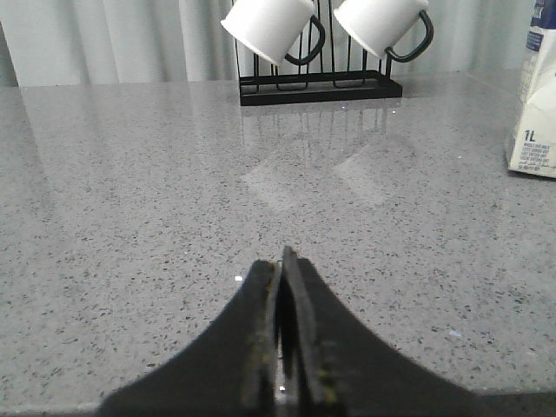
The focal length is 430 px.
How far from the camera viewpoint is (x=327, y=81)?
677 millimetres

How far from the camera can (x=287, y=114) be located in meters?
0.54

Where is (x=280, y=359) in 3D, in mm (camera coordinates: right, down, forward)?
(1, 63, 162)

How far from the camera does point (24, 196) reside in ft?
1.13

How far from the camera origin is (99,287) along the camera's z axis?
0.24 meters

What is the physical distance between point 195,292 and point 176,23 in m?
0.60

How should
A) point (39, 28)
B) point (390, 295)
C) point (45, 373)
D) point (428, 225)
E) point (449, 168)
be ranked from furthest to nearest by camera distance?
point (39, 28), point (449, 168), point (428, 225), point (390, 295), point (45, 373)

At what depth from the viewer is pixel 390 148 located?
0.42 m

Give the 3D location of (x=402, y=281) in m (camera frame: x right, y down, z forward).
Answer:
(0.068, 0.049, 0.234)

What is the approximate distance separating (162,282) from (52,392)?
0.247ft

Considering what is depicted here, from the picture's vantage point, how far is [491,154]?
0.40 m

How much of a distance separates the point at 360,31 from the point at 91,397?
483mm

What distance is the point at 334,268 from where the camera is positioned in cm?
24.6

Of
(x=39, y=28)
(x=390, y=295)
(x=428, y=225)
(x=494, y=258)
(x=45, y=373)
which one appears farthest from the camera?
(x=39, y=28)

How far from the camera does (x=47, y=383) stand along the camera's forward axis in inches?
7.16

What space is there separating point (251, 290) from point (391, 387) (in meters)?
0.04

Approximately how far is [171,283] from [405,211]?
16.7 cm

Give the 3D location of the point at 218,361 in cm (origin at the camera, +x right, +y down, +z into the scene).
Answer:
(-0.9, 2.6, 6.5)

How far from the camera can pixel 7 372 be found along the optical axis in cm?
18.7

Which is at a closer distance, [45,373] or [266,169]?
[45,373]

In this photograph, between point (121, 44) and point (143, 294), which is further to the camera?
point (121, 44)

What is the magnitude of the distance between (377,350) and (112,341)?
169 mm

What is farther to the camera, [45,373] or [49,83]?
[49,83]
